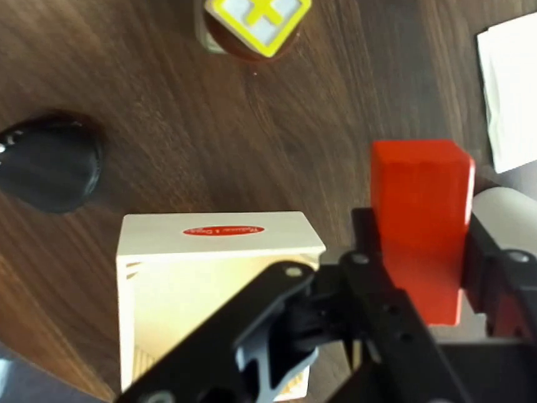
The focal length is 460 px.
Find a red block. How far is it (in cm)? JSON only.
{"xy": [421, 193], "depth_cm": 14.3}
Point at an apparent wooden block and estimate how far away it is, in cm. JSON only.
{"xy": [258, 2], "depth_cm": 16.9}
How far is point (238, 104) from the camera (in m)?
0.325
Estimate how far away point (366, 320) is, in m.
0.095
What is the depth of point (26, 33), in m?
0.270
